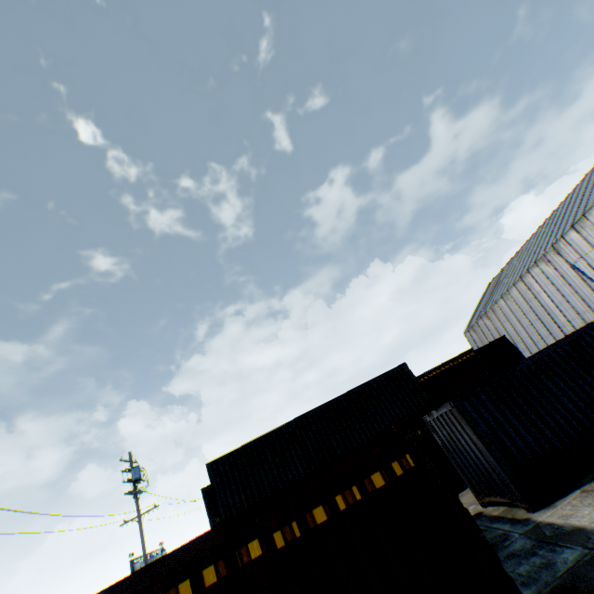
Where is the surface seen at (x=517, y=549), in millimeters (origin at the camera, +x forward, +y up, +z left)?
(6238, -5312, -4630)

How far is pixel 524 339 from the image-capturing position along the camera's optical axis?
38.4 m

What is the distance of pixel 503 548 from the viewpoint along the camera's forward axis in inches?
260

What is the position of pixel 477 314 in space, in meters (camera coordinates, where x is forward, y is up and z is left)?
(48.78, -2.82, -29.65)

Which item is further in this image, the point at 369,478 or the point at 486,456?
the point at 486,456

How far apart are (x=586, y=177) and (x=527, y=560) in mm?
46275

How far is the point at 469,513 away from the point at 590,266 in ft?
122

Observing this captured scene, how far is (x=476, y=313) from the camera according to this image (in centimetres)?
5000

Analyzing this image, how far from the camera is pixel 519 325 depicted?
38844mm

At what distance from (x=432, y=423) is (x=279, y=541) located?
8519 millimetres

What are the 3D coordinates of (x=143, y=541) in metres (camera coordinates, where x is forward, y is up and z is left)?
(17.45, -14.37, 9.03)

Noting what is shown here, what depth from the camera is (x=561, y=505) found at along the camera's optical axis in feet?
23.0

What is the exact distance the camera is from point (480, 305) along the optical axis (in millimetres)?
50750

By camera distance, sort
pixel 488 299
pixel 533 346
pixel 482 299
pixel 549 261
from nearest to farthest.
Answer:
pixel 549 261 < pixel 533 346 < pixel 488 299 < pixel 482 299

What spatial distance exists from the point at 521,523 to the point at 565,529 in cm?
142

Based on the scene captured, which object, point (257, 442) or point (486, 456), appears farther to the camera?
point (257, 442)

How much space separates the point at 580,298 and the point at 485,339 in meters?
16.4

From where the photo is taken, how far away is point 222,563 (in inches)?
143

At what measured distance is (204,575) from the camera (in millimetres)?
3559

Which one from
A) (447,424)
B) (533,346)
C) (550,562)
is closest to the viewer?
(550,562)

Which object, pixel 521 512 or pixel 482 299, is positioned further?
pixel 482 299

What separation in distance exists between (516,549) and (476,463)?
2809 millimetres

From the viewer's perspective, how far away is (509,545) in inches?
259
